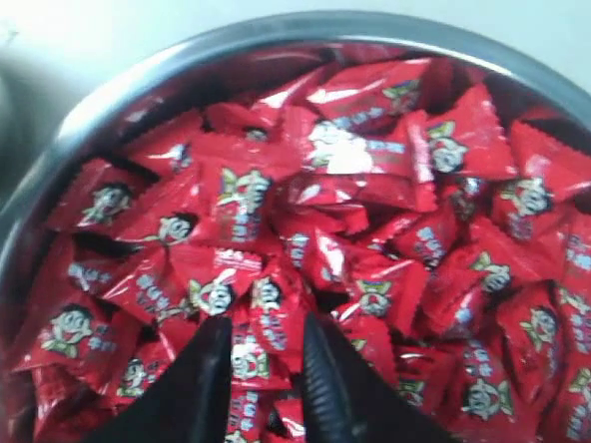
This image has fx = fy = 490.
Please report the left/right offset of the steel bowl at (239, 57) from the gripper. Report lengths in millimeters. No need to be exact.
8 millimeters to the left
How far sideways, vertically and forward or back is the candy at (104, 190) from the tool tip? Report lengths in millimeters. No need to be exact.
51 millimeters to the left, then 26 millimeters up, then 48 millimeters forward
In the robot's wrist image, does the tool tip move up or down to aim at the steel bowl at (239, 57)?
up
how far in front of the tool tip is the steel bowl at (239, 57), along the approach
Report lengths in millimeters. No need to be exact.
about 46 millimeters
